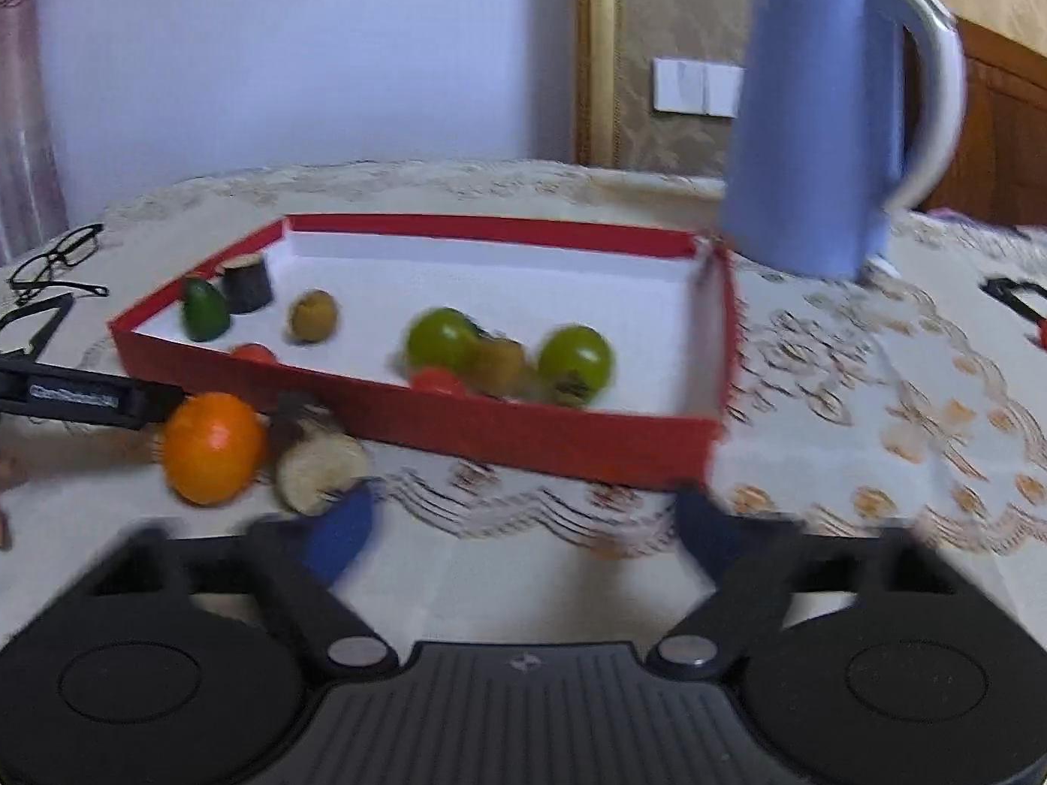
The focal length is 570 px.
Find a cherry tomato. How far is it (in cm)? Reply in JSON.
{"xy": [574, 357], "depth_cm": 22.6}
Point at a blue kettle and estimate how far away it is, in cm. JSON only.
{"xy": [820, 175], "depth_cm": 34.0}
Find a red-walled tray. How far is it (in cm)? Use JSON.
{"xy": [657, 290], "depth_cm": 33.3}
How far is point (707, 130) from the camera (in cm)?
85.1
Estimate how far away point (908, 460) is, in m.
0.200
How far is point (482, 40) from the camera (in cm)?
87.4
